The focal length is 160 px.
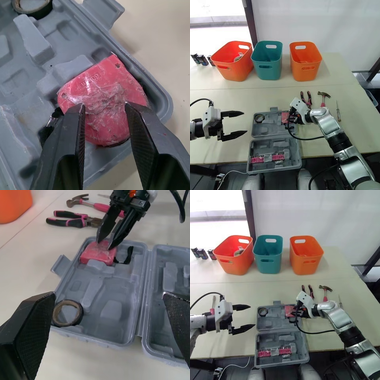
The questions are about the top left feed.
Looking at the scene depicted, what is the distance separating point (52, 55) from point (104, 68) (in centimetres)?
4.7

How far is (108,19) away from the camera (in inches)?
4.75

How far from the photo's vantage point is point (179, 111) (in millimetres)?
107

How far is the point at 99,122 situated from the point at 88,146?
18mm

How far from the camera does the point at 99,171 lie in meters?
0.091

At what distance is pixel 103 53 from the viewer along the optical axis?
0.419 ft

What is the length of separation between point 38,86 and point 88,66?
43mm

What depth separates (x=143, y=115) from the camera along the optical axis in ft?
0.247

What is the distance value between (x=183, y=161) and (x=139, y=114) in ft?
0.093

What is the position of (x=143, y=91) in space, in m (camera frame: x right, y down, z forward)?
(0.032, -0.002, 0.103)

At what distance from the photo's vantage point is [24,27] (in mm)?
139

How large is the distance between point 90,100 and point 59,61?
0.048m

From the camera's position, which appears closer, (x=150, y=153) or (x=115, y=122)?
(x=150, y=153)

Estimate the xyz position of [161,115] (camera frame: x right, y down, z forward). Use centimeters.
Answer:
(4.1, 1.3, 9.5)

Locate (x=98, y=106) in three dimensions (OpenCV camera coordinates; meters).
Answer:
(0.002, 0.007, 0.101)

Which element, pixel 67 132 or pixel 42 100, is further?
pixel 42 100

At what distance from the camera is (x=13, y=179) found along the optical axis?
0.092 meters

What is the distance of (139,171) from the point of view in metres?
0.074

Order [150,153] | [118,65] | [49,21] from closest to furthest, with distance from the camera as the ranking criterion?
[150,153], [118,65], [49,21]

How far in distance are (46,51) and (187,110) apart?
11.7 centimetres

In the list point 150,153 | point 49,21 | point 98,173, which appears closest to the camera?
point 150,153

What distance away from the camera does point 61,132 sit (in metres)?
0.066

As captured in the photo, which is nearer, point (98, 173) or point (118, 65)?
point (98, 173)
